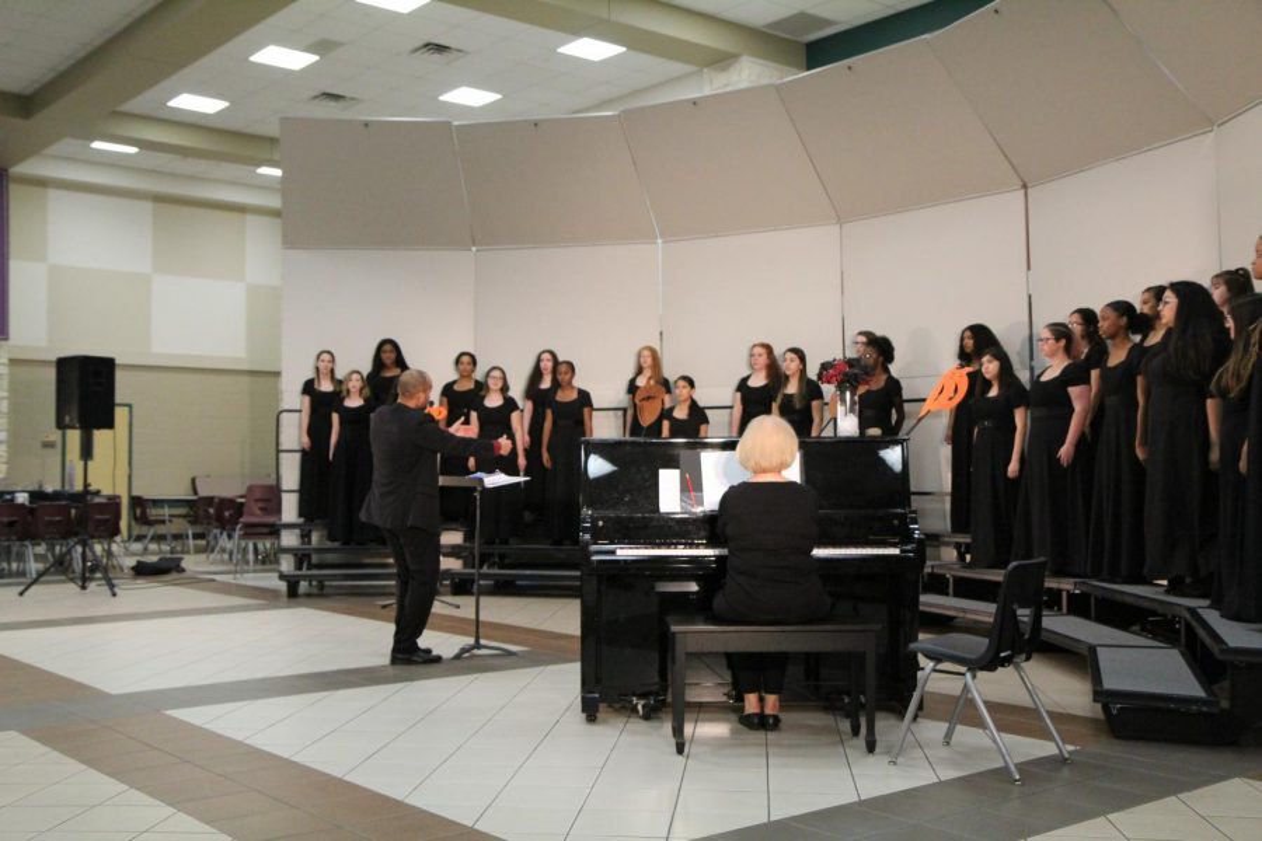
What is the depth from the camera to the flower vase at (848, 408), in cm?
704.3
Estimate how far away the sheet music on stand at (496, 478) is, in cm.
596.9
